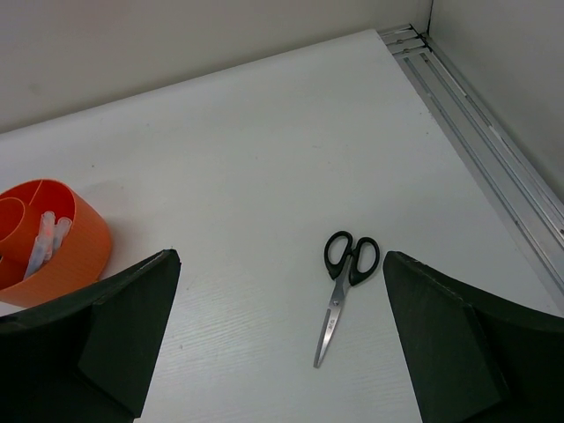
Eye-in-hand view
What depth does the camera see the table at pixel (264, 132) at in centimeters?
54.2 cm
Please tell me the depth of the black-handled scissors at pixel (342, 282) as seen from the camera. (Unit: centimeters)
39.6 cm
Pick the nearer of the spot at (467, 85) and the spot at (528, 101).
the spot at (528, 101)
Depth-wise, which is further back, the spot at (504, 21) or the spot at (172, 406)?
the spot at (504, 21)
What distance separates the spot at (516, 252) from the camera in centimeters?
38.4 cm
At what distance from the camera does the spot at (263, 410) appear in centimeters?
34.5 cm
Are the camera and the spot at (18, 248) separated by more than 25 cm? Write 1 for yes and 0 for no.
1
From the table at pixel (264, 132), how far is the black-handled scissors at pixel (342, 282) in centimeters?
26.7 cm
